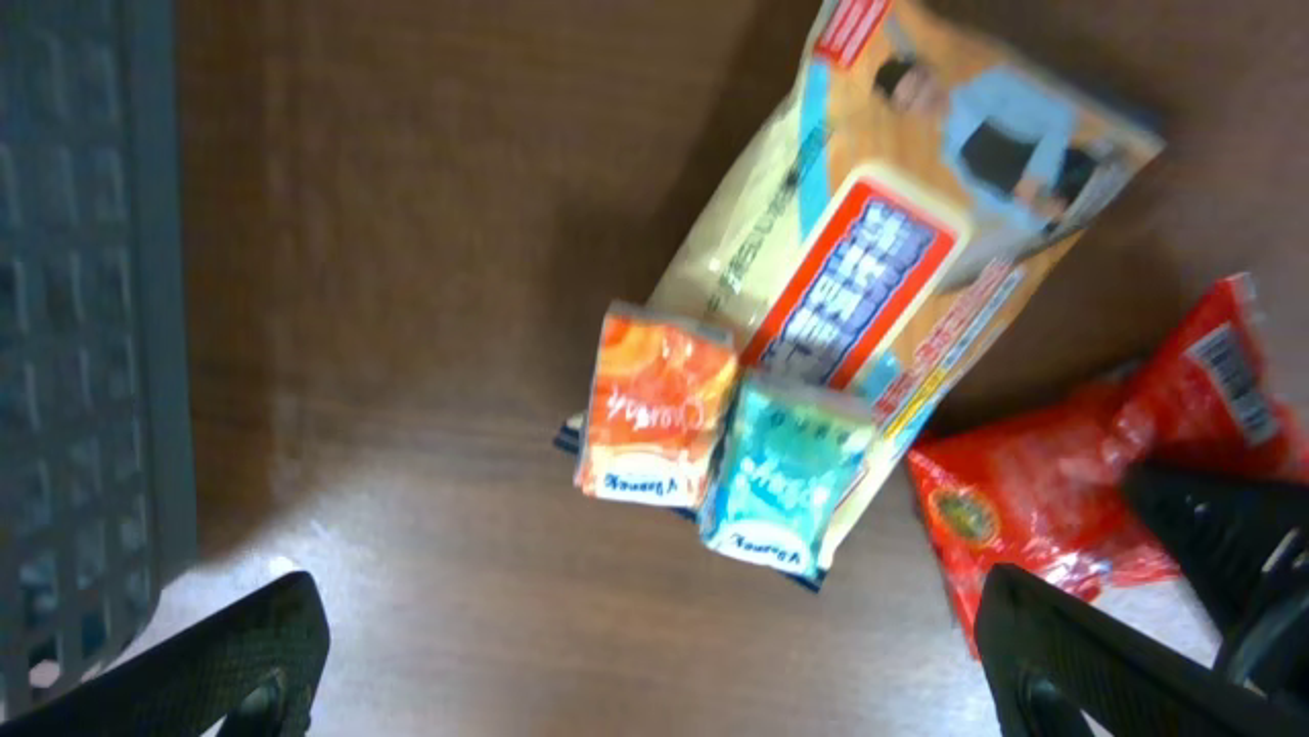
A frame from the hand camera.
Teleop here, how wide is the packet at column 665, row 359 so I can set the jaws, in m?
Looks like 0.050 m.

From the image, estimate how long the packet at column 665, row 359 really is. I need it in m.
Roughly 0.075 m at its longest.

